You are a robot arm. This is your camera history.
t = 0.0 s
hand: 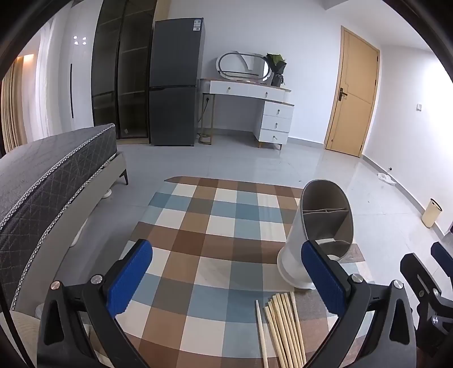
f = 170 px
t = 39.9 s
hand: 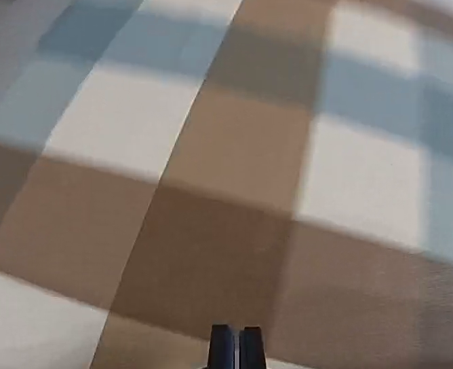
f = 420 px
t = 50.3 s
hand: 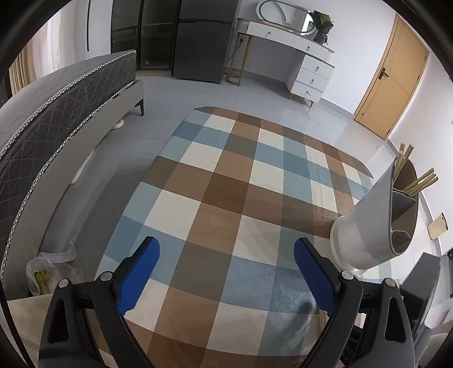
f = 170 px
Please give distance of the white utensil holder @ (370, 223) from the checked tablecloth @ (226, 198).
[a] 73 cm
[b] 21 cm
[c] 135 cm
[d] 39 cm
[b]
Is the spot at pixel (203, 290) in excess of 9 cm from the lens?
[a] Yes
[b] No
[a]
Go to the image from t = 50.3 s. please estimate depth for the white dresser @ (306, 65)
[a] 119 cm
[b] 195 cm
[a]
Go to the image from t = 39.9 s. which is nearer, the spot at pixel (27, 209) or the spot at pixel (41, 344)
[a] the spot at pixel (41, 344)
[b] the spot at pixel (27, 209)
[a]
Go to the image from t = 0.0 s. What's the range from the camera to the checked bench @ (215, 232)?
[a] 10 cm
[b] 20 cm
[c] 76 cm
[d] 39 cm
[d]
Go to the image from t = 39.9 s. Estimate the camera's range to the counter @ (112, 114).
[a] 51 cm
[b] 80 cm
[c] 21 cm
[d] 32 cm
[c]
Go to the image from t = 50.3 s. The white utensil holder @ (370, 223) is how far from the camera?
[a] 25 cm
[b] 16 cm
[b]
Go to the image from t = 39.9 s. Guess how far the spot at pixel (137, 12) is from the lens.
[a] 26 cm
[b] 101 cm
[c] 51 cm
[a]
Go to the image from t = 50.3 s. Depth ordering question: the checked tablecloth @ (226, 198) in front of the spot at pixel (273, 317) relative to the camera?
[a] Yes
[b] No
[b]
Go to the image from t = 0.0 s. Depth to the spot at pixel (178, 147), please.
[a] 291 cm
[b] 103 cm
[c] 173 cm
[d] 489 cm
[c]
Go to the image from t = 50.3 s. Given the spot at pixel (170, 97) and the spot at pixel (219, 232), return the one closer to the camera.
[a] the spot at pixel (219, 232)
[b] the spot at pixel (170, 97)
[a]
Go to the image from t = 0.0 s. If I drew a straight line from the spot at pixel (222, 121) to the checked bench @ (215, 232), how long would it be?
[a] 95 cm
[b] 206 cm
[b]
